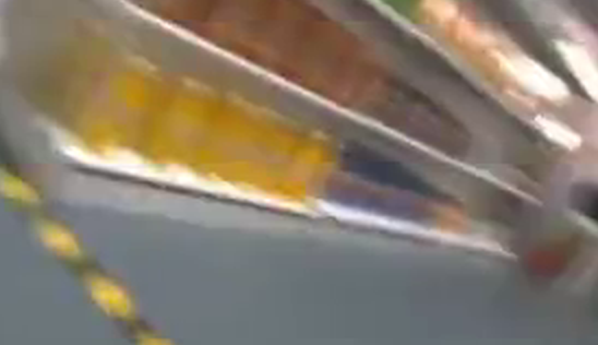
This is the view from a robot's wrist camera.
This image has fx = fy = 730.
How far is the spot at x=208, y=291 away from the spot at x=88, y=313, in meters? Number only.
0.406

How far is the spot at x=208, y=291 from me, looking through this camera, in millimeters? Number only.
1730

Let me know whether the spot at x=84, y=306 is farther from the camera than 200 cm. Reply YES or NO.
NO.

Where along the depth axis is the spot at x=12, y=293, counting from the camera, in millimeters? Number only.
1292

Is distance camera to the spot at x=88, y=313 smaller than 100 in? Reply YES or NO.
YES.

